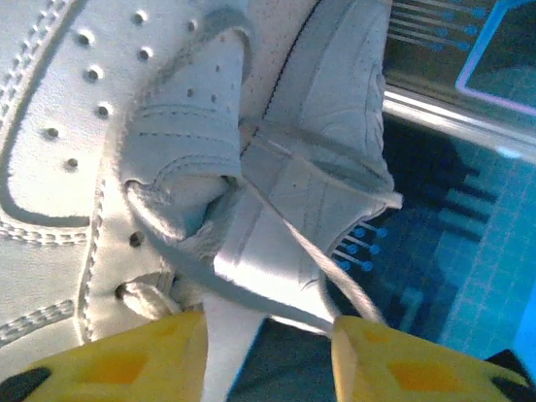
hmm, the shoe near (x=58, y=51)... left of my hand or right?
left

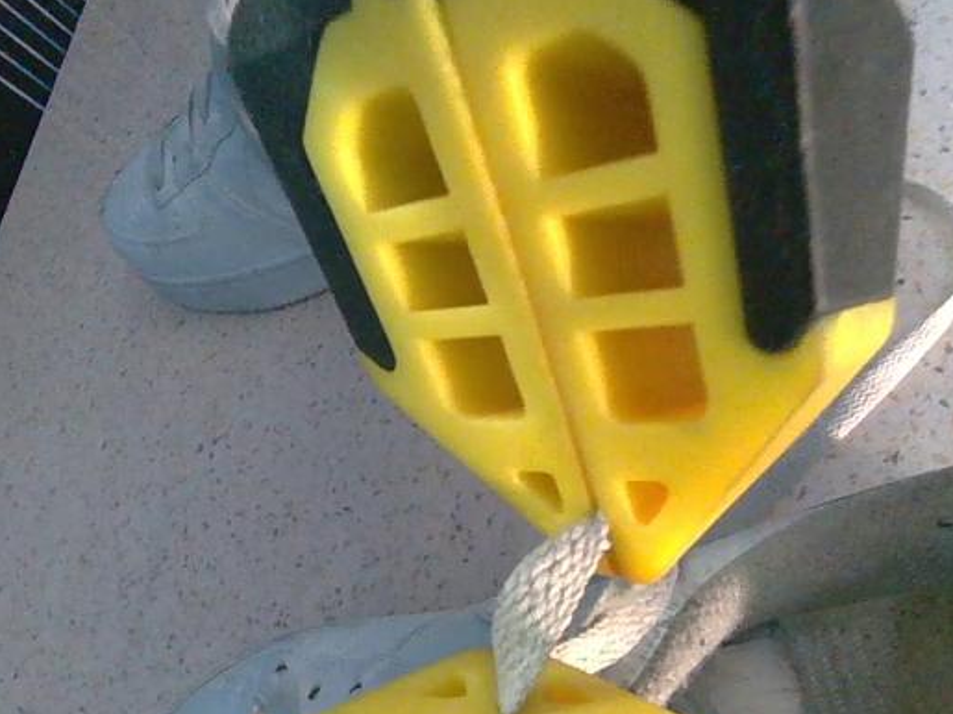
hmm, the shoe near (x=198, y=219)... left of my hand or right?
left

